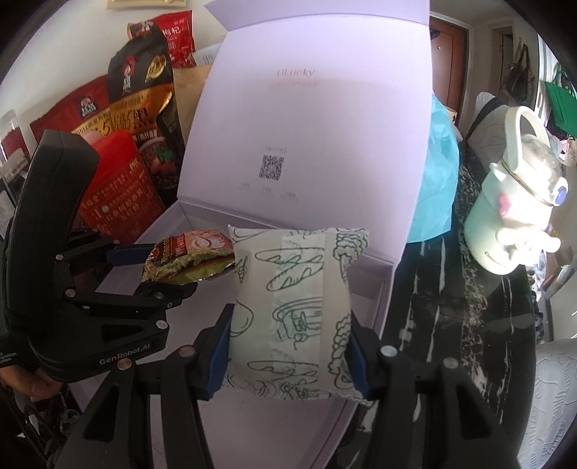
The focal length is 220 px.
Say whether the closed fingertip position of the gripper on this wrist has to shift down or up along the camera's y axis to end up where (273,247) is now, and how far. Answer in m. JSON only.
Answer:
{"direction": "up", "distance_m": 0.038}

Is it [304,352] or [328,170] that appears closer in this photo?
[304,352]

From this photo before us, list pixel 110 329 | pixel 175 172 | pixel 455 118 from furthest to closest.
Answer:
pixel 455 118, pixel 175 172, pixel 110 329

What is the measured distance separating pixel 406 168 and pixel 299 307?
11.5 centimetres

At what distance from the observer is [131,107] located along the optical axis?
7.43 inches

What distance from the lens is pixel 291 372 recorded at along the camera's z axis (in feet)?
0.274

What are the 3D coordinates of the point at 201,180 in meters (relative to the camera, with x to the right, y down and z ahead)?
(-0.083, -0.068, 0.199)

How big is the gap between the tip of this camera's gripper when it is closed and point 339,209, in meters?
0.078

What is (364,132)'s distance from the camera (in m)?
0.133

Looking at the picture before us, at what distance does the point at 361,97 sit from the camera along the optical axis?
12.8 cm

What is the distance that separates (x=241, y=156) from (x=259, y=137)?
0.023m

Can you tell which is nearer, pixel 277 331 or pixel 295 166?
pixel 277 331

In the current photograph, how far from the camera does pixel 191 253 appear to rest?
0.464 feet

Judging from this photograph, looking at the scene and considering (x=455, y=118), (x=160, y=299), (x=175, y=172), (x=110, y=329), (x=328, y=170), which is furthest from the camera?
(x=455, y=118)

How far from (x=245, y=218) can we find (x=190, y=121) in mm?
142

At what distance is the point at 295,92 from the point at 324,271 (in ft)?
0.484

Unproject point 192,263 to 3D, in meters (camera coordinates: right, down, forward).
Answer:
(-0.063, 0.009, 0.140)

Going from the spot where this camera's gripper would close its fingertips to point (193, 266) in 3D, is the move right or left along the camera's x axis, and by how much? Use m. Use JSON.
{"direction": "left", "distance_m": 0.063}

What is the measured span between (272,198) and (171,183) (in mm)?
173

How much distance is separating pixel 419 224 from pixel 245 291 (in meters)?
0.191

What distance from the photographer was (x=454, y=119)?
1.457 feet

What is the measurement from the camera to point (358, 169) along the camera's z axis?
0.459 ft

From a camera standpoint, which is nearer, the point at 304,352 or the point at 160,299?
the point at 304,352

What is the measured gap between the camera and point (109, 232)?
18.6cm

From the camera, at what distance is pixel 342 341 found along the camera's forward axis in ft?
0.274

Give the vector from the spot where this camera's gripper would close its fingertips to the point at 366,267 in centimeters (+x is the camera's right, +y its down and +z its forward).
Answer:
(5.8, -2.4, 2.6)

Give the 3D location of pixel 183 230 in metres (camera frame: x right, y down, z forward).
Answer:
(-0.117, -0.022, 0.233)
